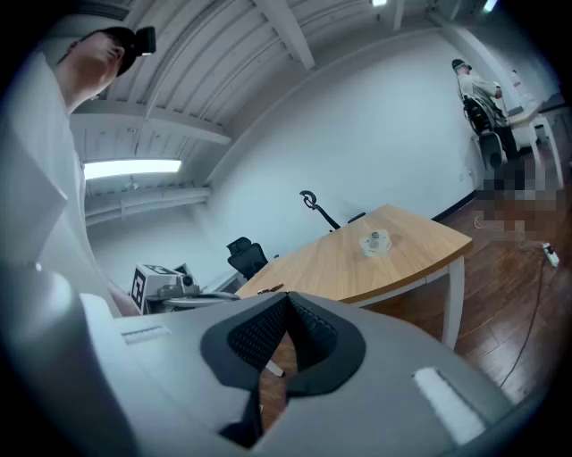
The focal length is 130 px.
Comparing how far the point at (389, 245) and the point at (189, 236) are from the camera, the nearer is the point at (389, 245).
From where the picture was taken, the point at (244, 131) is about 1.8 m away.
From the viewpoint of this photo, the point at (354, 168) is 1.5 m away.
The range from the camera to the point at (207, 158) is 2.3 m.
